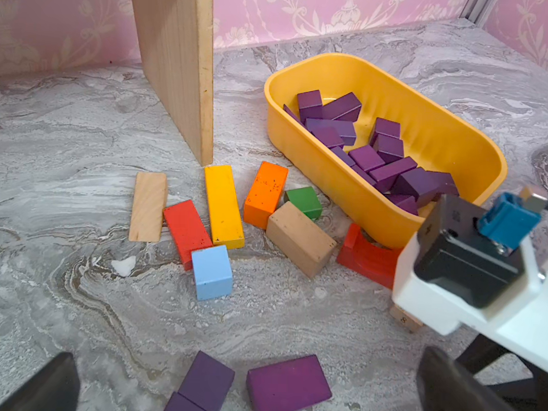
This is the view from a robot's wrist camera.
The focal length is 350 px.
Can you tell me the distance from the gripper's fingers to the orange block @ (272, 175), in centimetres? 26
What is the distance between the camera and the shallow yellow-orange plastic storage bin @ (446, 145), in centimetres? 40
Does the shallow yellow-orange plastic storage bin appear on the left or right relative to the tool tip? right
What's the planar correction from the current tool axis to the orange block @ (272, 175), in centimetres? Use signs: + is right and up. (2, -8)
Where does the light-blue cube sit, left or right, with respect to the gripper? left
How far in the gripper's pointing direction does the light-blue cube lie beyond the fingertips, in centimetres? 16
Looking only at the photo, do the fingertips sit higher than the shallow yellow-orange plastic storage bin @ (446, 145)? no
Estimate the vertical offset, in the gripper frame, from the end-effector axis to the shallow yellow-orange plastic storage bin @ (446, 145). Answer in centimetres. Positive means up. -7
